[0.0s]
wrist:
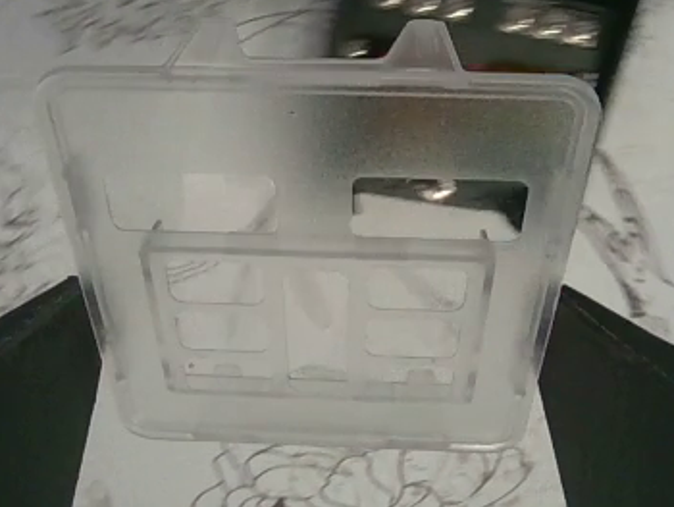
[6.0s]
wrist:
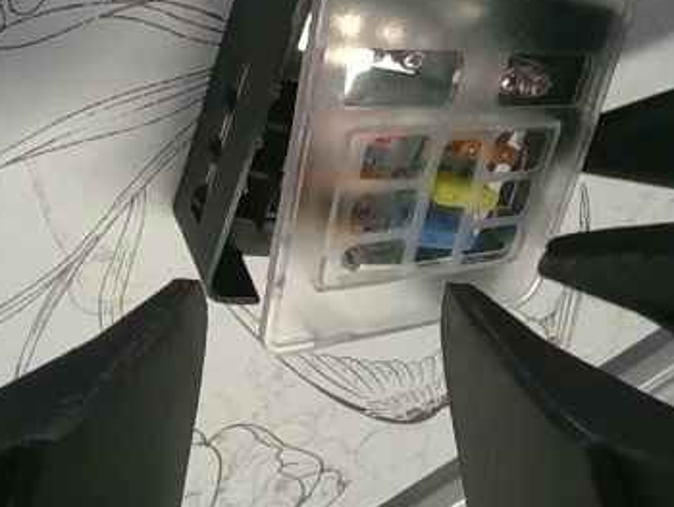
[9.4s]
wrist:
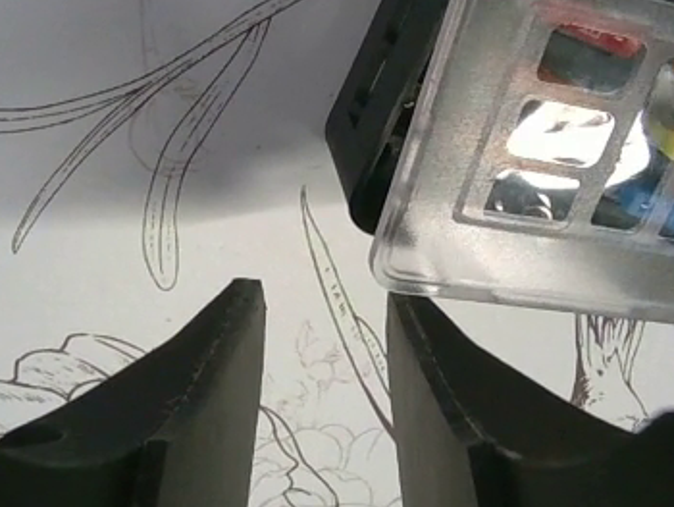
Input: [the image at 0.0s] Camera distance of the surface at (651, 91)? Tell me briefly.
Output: Somewhere near 25.9 cm.
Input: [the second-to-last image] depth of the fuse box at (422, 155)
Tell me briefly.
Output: Depth: 16.1 cm.
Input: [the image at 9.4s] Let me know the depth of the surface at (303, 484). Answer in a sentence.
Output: It's roughly 21.8 cm from the lens.
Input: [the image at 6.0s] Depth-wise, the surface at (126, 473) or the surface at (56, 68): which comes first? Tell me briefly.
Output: The surface at (126, 473), by the look of it.
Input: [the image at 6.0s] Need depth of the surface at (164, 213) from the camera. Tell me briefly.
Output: About 19.4 cm.
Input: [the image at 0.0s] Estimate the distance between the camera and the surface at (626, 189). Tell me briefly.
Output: Close to 27.4 cm.
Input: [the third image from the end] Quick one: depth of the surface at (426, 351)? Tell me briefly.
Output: Roughly 13.9 cm from the viewpoint.
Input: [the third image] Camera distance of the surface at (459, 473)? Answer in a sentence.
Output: It's 5.8 cm away.
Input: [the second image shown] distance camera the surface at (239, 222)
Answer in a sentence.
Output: That's 16.4 cm.
